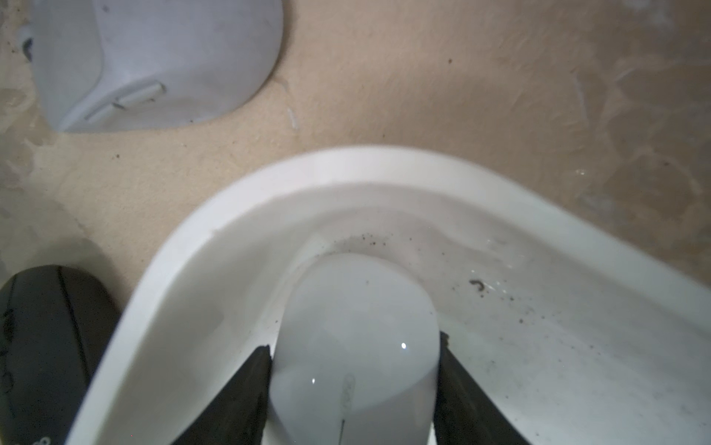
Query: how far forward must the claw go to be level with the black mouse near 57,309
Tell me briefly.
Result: 15 mm forward.
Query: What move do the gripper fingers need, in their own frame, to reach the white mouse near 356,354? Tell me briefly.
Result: Move 1 mm to the right, 22 mm up and 13 mm back.
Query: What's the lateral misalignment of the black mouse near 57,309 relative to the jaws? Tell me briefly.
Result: Should be 125 mm to the left.
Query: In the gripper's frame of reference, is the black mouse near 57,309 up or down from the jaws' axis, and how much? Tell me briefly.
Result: Approximately 9 mm up.
